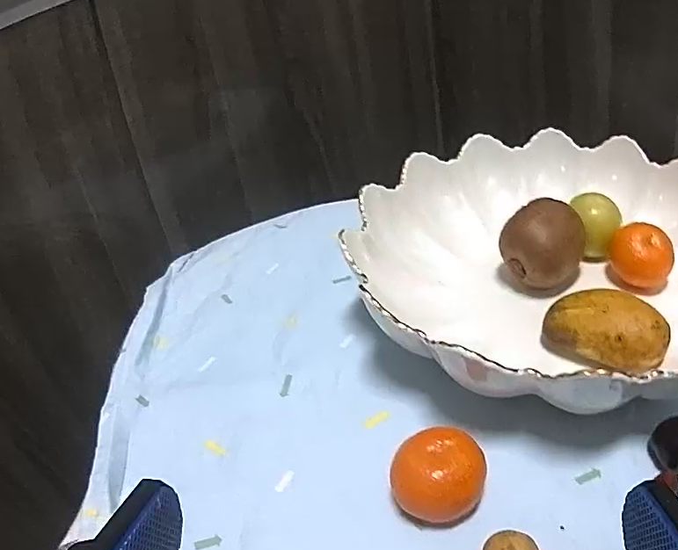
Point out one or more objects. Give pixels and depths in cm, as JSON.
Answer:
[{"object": "green fruit", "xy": [598, 223], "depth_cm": 35.3}, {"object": "white scalloped bowl", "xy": [409, 278], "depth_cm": 36.8}, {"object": "kiwi", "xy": [543, 245], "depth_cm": 32.8}, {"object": "mango", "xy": [607, 331], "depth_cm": 27.0}, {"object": "dark plum", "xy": [674, 441], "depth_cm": 21.9}]

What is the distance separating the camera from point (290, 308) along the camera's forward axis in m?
0.394

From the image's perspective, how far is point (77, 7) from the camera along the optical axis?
0.419 metres

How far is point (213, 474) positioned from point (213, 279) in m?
0.198

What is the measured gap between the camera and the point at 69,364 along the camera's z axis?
0.532m

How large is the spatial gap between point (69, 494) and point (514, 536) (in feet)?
1.882

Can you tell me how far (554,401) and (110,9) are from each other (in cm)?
49.6

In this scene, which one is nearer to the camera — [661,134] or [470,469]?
[470,469]

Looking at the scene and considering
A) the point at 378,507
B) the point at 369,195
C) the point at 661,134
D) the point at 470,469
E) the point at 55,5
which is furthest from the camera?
the point at 661,134

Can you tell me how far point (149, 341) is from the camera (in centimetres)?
38.2

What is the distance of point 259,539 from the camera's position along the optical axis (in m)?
0.240

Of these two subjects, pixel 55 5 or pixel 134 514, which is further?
pixel 55 5

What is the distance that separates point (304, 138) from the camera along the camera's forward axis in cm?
64.4

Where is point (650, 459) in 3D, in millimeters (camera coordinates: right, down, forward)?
(160, 93, 234)

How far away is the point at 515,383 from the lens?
0.772 ft

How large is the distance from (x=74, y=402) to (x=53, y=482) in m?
0.112

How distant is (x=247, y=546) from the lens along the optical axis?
0.238 meters

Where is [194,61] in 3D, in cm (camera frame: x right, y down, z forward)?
(-15.2, -22.2, 51.9)
